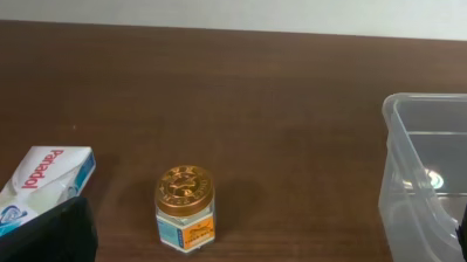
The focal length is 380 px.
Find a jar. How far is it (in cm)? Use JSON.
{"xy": [185, 220], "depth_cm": 25.3}
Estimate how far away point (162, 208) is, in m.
0.255
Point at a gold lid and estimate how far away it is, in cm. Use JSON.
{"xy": [185, 181], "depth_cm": 26.4}
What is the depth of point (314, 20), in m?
0.623
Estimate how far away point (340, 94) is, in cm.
47.0
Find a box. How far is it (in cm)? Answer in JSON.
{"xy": [48, 180], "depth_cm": 28.3}
